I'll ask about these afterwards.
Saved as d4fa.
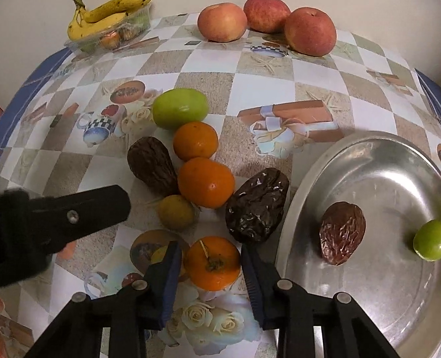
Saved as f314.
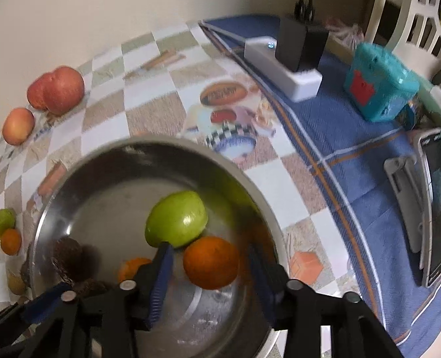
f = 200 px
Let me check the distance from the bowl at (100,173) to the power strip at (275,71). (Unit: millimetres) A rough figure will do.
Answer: 229
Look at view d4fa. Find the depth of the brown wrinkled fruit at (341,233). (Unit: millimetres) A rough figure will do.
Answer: 114
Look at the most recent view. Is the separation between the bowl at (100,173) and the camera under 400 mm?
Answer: Yes.
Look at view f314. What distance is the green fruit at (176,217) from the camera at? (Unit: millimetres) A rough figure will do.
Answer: 136
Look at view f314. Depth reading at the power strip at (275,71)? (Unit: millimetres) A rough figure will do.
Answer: 221
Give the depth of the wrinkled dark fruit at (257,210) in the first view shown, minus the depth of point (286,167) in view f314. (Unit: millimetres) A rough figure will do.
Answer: -61
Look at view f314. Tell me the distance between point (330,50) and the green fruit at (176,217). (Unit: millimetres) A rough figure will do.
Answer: 395
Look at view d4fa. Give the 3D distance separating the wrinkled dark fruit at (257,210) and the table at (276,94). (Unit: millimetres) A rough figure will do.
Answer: 134
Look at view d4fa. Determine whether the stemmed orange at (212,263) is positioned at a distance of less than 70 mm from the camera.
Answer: No.
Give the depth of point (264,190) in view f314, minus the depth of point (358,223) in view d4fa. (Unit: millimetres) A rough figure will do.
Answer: 64
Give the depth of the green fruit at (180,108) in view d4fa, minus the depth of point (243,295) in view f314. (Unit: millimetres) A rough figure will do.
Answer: 24
